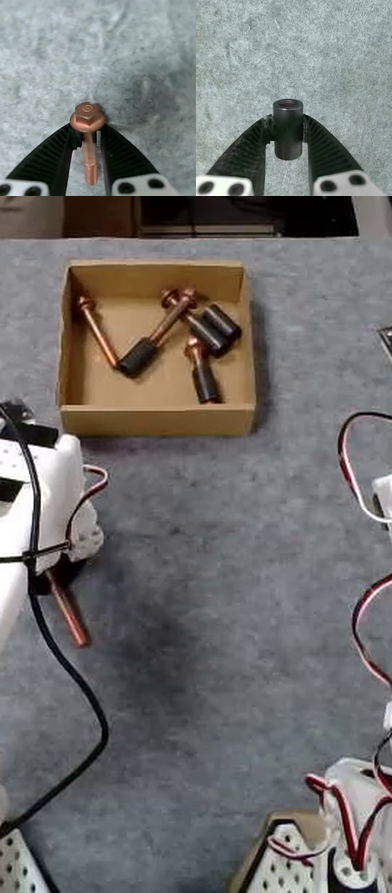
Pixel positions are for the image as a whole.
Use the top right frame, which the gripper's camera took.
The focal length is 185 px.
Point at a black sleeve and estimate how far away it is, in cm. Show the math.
Pixel: (288, 128)
Opposite edges: (288, 99), (288, 159)
Apparent span = 159 − 99 = 60 px
Physical span ≈ 4.4 cm
Depth = focal length × physical span / apparent span = 185 × 4.4 / 60 = 13.6 cm
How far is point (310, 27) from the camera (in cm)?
20.2
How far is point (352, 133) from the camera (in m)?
0.231
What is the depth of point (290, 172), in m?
0.228
